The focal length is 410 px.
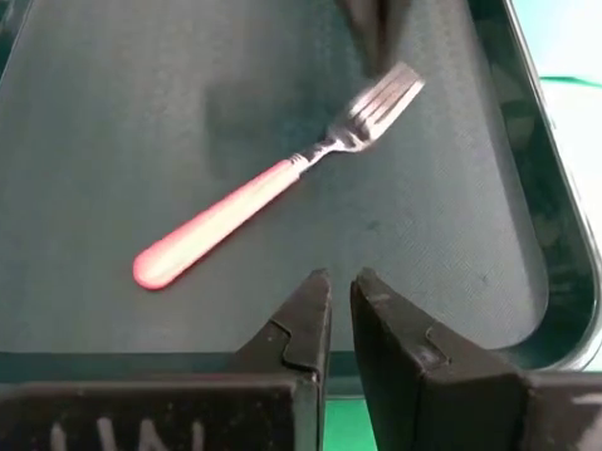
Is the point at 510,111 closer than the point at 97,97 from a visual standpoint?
No

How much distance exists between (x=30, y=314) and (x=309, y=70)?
0.210 metres

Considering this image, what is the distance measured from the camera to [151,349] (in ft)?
0.610

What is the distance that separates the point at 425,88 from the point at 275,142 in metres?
0.117

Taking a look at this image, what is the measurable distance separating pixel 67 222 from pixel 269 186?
0.102 m

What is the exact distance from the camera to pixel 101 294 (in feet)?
0.631

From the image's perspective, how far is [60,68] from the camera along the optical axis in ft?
0.799

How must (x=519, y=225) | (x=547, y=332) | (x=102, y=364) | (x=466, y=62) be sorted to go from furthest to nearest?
(x=466, y=62) > (x=519, y=225) > (x=547, y=332) > (x=102, y=364)

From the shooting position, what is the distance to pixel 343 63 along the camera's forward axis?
27.9 cm

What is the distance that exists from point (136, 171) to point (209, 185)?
3.9 centimetres

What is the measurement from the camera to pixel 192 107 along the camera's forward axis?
24.5 cm

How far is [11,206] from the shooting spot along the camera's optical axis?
20.4 centimetres

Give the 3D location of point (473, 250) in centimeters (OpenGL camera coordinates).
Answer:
(9.9, -1.4, -23.2)

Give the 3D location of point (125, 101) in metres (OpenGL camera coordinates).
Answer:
(-0.103, 0.073, -0.240)

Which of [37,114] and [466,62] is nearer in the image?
[37,114]

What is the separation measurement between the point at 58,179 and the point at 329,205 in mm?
144

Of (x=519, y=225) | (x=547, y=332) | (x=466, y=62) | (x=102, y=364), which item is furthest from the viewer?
(x=466, y=62)

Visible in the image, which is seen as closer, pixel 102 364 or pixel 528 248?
pixel 102 364

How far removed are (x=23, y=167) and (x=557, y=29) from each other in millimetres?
405

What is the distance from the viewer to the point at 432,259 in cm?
22.5

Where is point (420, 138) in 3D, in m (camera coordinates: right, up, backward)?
(0.077, 0.056, -0.261)

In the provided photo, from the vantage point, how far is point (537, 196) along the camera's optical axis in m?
0.249

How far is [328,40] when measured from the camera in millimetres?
286
